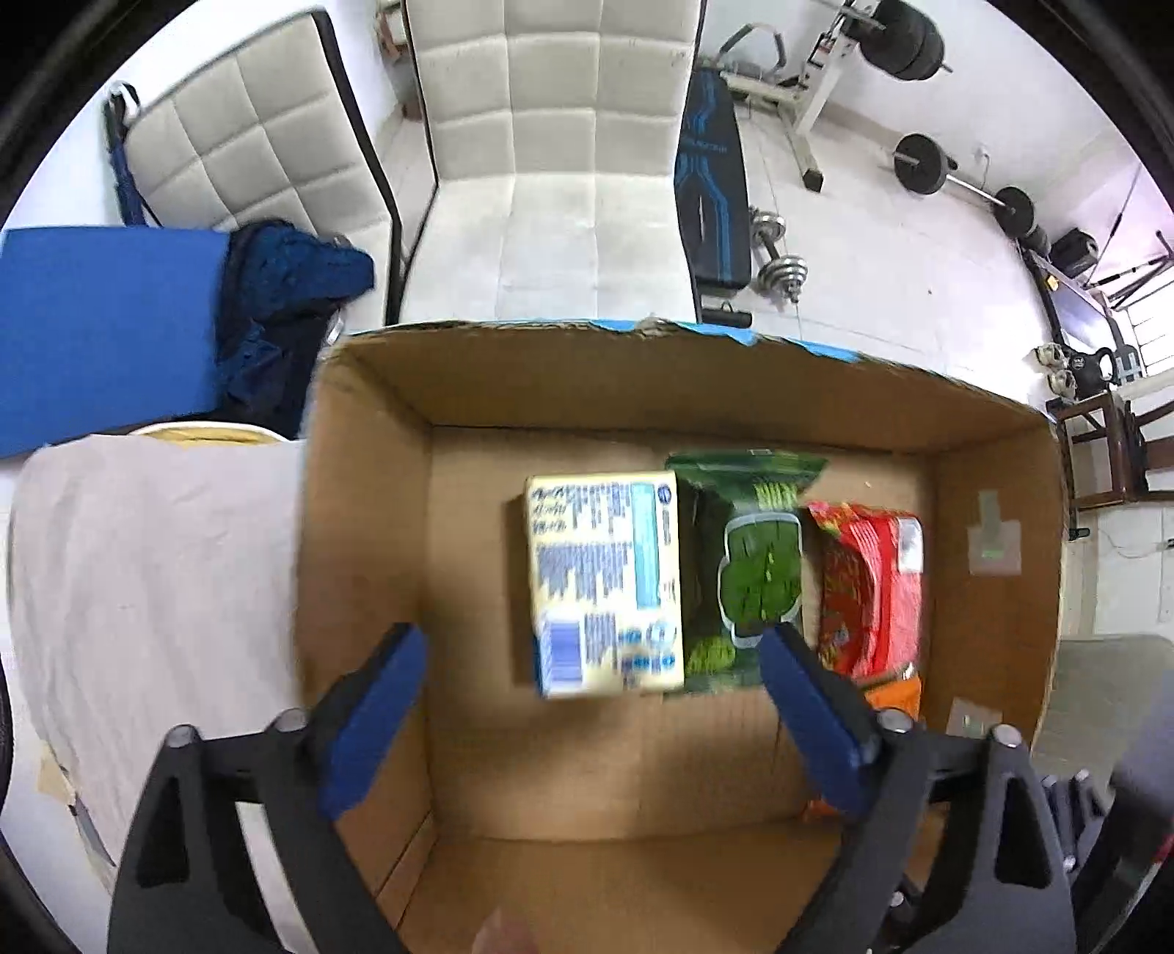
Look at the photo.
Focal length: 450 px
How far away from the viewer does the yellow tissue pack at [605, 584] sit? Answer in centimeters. 16.8 centimeters
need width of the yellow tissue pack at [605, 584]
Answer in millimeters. 57 millimeters
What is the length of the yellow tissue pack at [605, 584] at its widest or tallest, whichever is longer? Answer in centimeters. 8.6 centimeters
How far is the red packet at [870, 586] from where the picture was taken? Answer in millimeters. 183 millimeters
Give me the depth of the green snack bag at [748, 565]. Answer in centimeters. 17.4 centimeters
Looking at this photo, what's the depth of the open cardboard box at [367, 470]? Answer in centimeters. 15.0 centimeters
